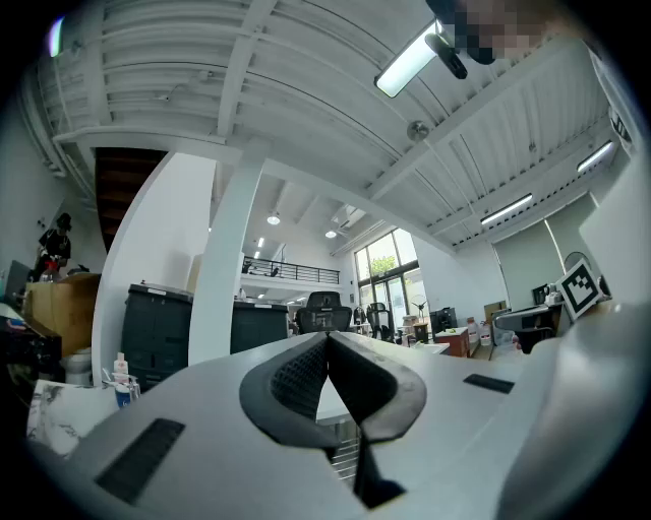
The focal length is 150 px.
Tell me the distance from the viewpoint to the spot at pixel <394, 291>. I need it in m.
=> I'd say 5.891 m.
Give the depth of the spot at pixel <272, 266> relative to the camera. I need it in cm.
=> Around 668.8 cm.
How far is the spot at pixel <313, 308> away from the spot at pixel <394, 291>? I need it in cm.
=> Straight line: 543.0 cm.
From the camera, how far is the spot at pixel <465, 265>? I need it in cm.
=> I'd estimate 379.9 cm.
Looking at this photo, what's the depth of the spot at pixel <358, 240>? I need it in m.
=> It's about 7.475 m away.
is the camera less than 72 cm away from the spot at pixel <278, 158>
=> Nope.
